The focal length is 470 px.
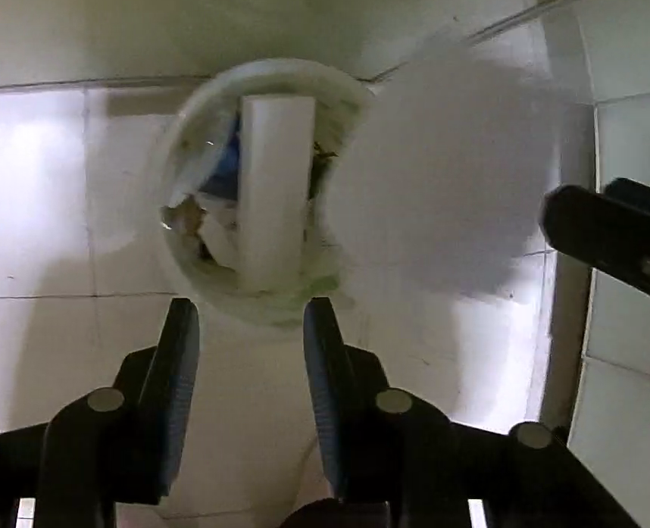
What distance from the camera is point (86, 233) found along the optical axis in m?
0.368

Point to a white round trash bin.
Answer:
(179, 224)

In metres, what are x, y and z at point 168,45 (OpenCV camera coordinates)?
(-0.109, -0.155, 0.293)

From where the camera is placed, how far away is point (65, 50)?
26.9cm

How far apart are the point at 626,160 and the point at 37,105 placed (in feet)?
2.080

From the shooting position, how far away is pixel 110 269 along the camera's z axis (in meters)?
0.385

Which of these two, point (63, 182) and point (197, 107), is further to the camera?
point (63, 182)

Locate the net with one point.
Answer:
(444, 179)

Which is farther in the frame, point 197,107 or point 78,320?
point 78,320

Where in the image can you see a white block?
[273, 194]

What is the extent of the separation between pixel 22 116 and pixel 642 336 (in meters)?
0.710

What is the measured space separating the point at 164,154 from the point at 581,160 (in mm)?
499

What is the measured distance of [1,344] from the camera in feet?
1.188

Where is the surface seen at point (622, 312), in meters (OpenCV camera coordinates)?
(0.384, 0.075, 0.512)

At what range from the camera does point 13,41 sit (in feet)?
0.762

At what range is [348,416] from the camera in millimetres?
84

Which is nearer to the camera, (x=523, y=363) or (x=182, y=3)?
(x=182, y=3)

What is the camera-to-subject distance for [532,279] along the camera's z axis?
0.565 m

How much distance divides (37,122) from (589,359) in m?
0.714

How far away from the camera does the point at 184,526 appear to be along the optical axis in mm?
467
